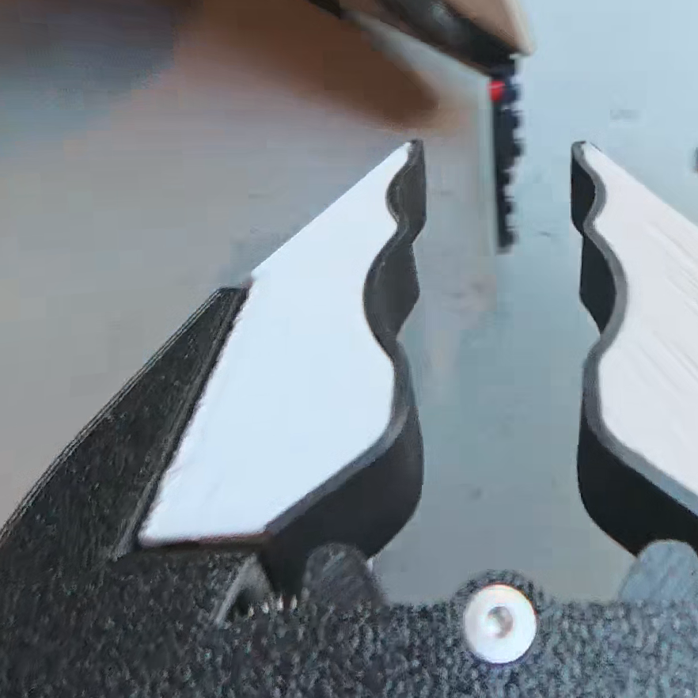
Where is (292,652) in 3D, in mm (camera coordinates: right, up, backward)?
(-3, -23, -58)

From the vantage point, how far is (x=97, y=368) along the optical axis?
166 mm

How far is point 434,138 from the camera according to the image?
0.580ft

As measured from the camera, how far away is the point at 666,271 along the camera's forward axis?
0.088 m

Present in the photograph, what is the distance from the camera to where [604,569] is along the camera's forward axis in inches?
6.11

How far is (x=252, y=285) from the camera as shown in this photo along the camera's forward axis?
100mm

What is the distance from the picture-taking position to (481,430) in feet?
0.530

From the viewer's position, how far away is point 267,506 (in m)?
0.072

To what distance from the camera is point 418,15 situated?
6.17 inches

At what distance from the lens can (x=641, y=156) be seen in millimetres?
175

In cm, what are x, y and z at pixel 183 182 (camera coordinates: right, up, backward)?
(-4.1, 4.5, -17.5)
